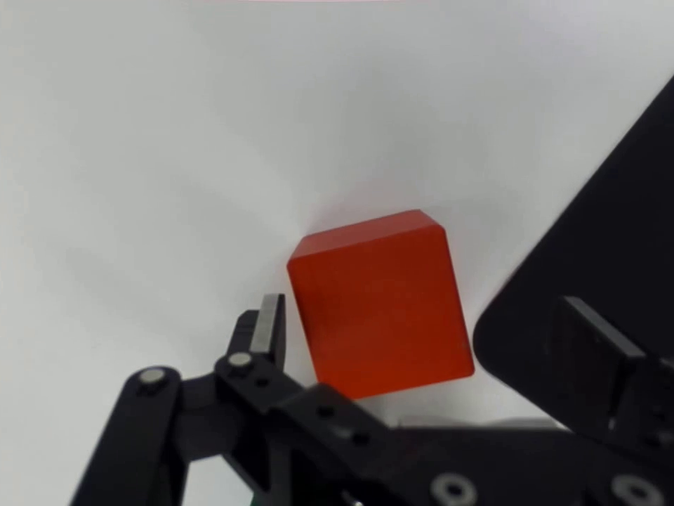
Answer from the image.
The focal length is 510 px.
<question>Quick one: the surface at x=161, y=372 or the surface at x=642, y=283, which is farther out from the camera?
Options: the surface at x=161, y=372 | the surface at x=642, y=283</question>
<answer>the surface at x=642, y=283</answer>
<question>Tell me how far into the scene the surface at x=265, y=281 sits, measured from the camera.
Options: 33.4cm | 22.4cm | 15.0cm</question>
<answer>22.4cm</answer>
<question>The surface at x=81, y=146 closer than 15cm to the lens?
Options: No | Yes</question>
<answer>No</answer>
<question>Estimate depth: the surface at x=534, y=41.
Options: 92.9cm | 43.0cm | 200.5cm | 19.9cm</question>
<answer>19.9cm</answer>
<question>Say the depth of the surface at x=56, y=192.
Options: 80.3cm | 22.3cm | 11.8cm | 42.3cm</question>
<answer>22.3cm</answer>
